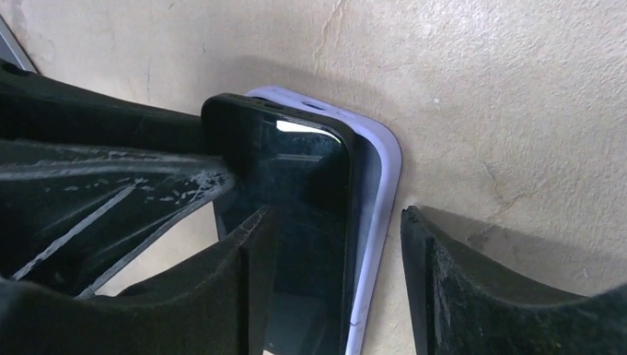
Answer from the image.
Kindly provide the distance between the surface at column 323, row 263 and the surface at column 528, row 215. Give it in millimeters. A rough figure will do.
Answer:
Around 82 mm
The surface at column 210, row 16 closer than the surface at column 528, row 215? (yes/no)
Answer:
No
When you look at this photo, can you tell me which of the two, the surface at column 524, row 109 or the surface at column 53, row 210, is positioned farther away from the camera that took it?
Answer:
The surface at column 53, row 210
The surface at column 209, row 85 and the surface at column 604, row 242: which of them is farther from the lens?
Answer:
The surface at column 209, row 85
